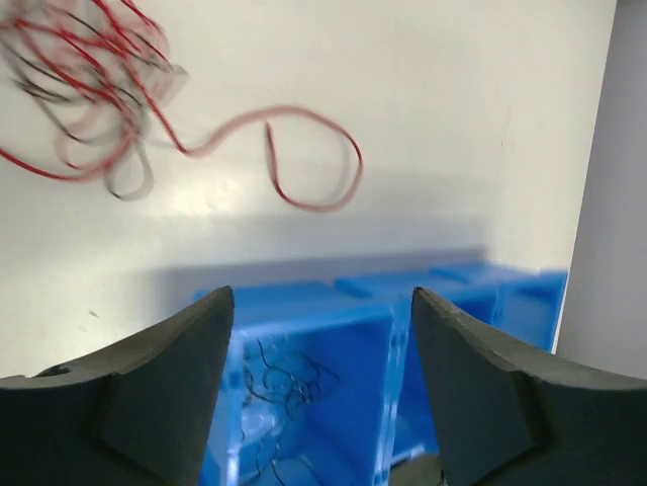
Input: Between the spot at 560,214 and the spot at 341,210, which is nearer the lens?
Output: the spot at 341,210
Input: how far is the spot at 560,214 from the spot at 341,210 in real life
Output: about 49cm
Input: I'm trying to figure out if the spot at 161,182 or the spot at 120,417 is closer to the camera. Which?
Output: the spot at 120,417
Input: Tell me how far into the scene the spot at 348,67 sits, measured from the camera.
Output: about 38cm
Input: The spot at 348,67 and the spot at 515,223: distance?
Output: about 38cm
